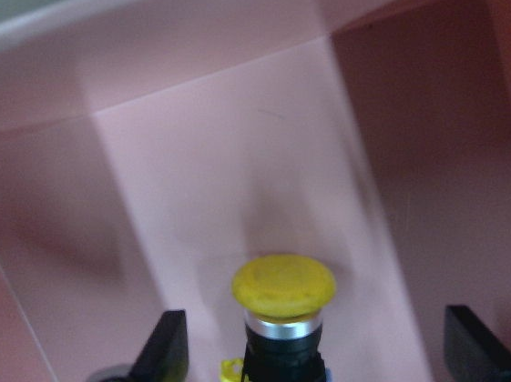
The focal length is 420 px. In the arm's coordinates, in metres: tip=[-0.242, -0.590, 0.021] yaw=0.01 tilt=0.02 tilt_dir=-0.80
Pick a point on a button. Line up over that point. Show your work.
Button: at (281, 296)
Spot straight below the gripper: (313, 317)
Error right in the picture ≈ -0.012 m
Error up in the picture ≈ 0.016 m
Picture right, in the arm's axes = (cos(yaw), sin(yaw)) = (cos(0.01), sin(0.01)) = (1.000, 0.010)
Picture up, in the arm's axes = (-sin(yaw), cos(yaw)) = (-0.010, 1.000)
Move = error right · picture right + error up · picture up = -0.012 · (1.000, 0.010) + 0.016 · (-0.010, 1.000) = (-0.012, 0.016) m
Target = tip + move = (-0.242, -0.590) + (-0.012, 0.016) = (-0.254, -0.574) m
Length of the move = √((-0.012)² + 0.016²) = 0.02000 m
Lined up before the move (within 0.02 m)? 0.02000 ≥ 0.02, so no
